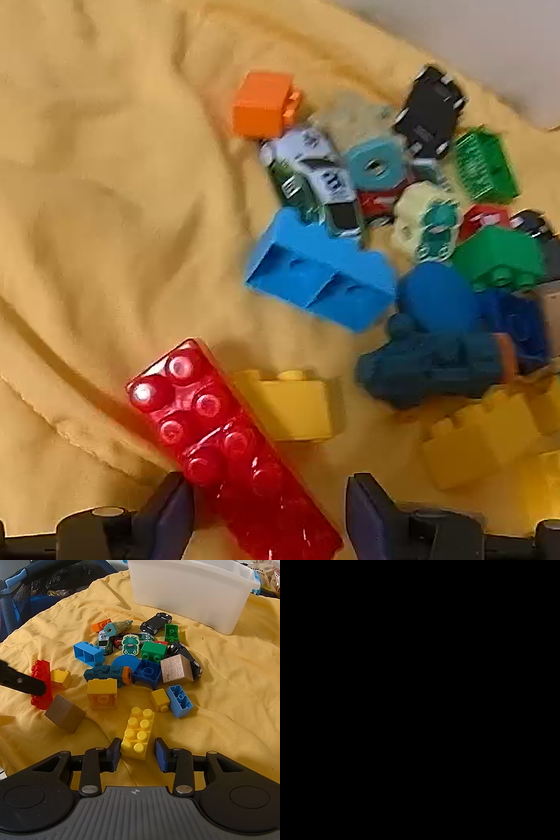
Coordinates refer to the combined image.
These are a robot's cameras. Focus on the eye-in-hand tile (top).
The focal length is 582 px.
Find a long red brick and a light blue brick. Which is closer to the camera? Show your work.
Long red brick: pixel (233, 457), depth ≈ 14.4 cm
Light blue brick: pixel (317, 274), depth ≈ 19.5 cm
Comparison: 14.4 < 19.5
Answer: long red brick
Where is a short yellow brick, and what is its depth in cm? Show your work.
Location: (289, 402)
Opposite edges: (283, 373), (283, 441)
Size in pixels = 441 - 373 = 68 px
True size ≈ 2.1 cm
Distance from the camera = focal length · true size / size in pixels = 582 · 2.1 / 68 = 18.0 cm
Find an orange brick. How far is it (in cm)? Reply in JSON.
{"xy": [266, 103], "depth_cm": 20.8}
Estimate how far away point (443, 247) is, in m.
0.237
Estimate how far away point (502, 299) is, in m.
0.236
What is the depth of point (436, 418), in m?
0.212
